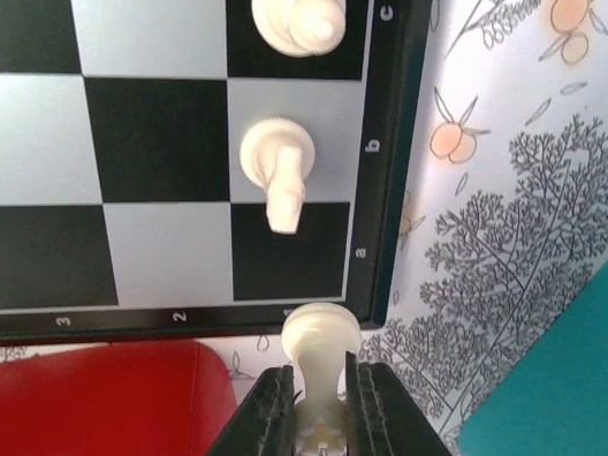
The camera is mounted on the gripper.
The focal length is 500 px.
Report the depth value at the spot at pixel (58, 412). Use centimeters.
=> 14.3 cm
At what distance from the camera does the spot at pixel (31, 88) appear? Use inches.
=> 4.3 in
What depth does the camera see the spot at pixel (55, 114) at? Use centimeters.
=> 11.3 cm
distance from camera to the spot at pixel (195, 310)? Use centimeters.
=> 14.4 cm
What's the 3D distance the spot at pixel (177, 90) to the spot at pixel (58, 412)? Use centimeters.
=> 9.8 cm
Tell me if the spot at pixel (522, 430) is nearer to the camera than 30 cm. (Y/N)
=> Y
